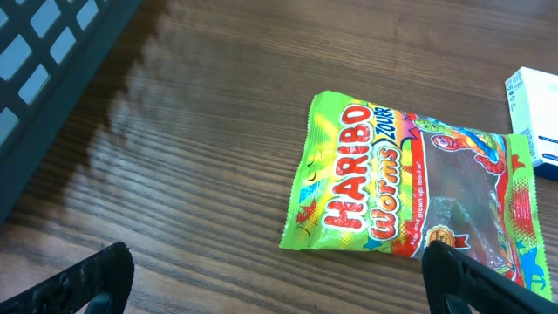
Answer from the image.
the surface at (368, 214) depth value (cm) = 18
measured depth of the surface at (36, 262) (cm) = 18
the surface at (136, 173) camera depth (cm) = 21
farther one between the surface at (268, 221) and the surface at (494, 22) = surface at (494, 22)
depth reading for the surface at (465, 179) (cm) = 19
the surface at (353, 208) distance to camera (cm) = 18
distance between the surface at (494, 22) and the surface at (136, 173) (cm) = 43
